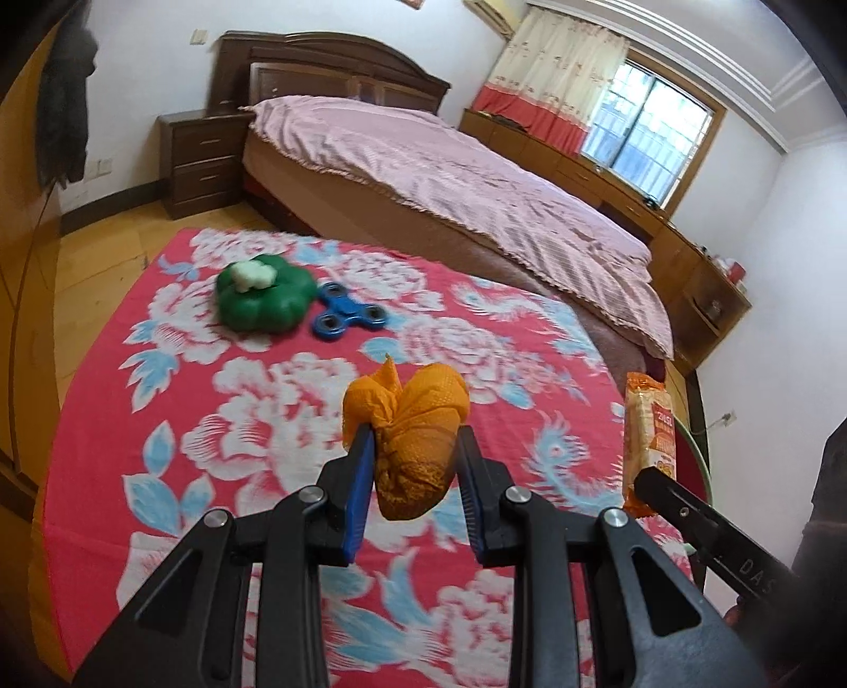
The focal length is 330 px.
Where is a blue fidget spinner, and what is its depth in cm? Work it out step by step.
Pixel: (342, 311)
Edges: (326, 310), (386, 322)
Size in pixels = √((386 - 326)² + (322 - 310)²) = 61 px
True size ≈ 5.6 cm
Depth = focal length × true size / size in pixels = 330 × 5.6 / 61 = 30.3 cm
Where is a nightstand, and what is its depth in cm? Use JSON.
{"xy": [201, 149], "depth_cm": 102.5}
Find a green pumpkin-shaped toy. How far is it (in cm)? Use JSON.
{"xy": [266, 295], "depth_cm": 23.8}
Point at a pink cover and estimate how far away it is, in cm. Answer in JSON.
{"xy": [363, 154], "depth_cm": 98.9}
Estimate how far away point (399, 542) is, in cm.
17.2
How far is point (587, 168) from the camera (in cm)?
237.8
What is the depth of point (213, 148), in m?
1.071
